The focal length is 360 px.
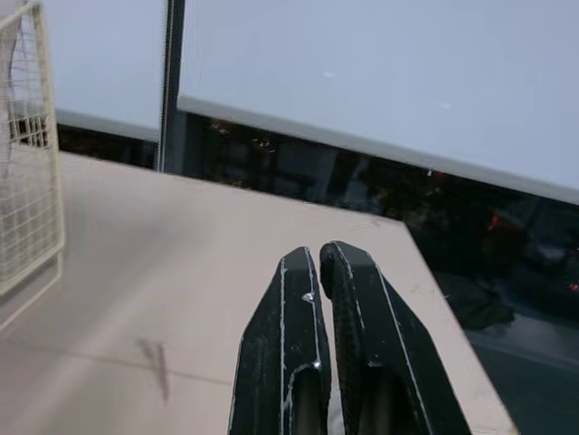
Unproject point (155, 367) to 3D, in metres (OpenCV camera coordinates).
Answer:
(-0.102, 0.111, 0.267)

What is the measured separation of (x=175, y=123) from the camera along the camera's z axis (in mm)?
774

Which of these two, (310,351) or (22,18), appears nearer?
(310,351)

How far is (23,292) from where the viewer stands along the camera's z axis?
0.303 meters

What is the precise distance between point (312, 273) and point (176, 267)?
0.328m

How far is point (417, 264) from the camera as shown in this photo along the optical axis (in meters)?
0.530

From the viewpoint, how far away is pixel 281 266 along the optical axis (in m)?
0.084

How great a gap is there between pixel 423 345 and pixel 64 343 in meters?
0.292

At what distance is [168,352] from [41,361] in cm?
8.8

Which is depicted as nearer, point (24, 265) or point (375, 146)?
point (24, 265)

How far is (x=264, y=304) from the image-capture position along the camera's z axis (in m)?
0.072

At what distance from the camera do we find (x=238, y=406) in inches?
2.27

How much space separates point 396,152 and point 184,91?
1.597 feet

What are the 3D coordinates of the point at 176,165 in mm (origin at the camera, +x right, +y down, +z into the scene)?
(-262, -128, 820)

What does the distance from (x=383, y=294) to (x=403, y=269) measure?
461mm

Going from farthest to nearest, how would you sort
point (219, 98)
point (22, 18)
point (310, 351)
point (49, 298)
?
1. point (219, 98)
2. point (49, 298)
3. point (22, 18)
4. point (310, 351)

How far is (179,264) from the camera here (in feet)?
1.265

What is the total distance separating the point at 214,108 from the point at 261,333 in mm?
768

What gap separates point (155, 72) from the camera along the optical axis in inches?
29.36

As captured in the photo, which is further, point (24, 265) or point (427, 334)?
point (24, 265)

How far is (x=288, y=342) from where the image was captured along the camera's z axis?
0.063 meters

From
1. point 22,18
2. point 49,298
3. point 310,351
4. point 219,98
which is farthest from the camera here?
point 219,98

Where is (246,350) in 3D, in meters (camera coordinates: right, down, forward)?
(-0.008, 0.024, 0.065)
